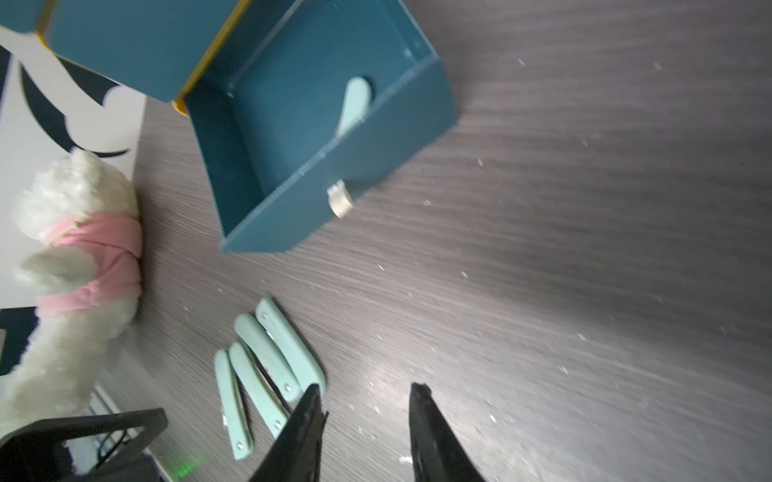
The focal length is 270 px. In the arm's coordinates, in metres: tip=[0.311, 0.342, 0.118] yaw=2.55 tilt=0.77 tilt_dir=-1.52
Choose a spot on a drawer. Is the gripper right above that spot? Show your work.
Drawer: at (263, 103)
Spot straight below the gripper: (375, 396)
Gap right in the picture ≈ -0.177 m
Gap up in the picture ≈ 0.205 m
Picture right, in the arm's axes = (cos(yaw), sin(yaw)) = (cos(2.55), sin(2.55)) = (-0.830, 0.558)
Picture up, in the arm's axes = (-sin(yaw), cos(yaw)) = (-0.558, -0.830)
Move = gap right × picture right + gap up × picture up = -0.177 × (-0.830, 0.558) + 0.205 × (-0.558, -0.830) = (0.033, -0.269) m
Target = tip + move = (0.311, 0.342) + (0.033, -0.269) = (0.344, 0.073) m
Length of the move = √(0.033² + (-0.269)²) = 0.271 m
Lined up (within 0.02 m)? 0.271 ≥ 0.02, so no
